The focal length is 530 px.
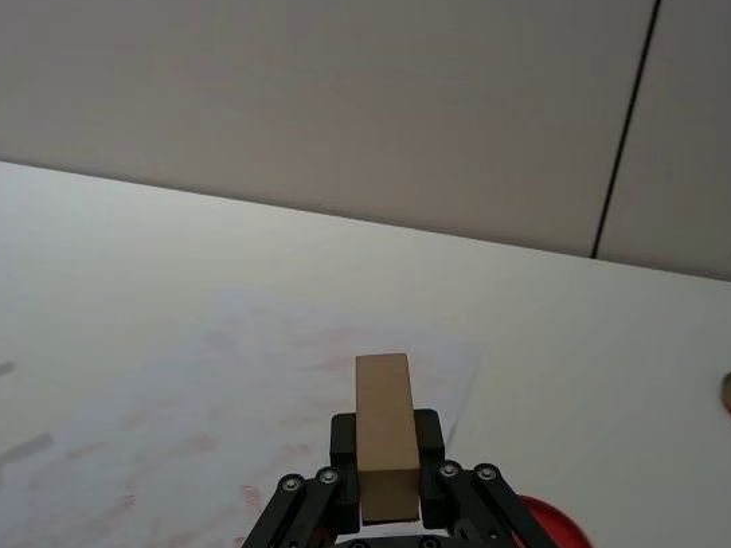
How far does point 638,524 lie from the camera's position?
249 mm

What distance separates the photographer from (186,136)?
22.41 inches

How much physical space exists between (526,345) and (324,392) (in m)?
0.14

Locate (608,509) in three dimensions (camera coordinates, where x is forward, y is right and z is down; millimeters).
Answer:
(255, 120, 117)

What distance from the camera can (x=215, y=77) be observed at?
52.3cm

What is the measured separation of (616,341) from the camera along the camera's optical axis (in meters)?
0.36

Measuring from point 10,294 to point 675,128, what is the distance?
0.53m

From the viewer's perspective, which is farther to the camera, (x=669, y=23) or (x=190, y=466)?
(x=669, y=23)

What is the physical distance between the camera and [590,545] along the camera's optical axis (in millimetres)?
231

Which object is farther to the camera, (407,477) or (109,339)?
(109,339)

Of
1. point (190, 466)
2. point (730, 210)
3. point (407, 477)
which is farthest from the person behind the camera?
point (730, 210)

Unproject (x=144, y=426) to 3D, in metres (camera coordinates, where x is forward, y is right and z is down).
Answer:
(0.305, -0.129, 0.089)

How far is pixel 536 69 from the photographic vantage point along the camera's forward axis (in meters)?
0.41

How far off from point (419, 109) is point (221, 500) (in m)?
0.35

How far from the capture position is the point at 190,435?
0.30m

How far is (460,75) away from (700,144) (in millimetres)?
191

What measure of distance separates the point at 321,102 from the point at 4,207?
0.36 m

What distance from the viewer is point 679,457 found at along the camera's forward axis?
0.28m

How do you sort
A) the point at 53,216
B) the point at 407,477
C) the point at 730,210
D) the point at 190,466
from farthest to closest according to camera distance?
the point at 53,216, the point at 730,210, the point at 190,466, the point at 407,477

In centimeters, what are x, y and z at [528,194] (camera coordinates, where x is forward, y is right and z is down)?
(46.3, 14.3, -7.0)

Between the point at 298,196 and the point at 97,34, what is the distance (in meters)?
0.27

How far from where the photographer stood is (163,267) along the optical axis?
1.493 feet

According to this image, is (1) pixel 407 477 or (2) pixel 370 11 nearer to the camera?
(1) pixel 407 477
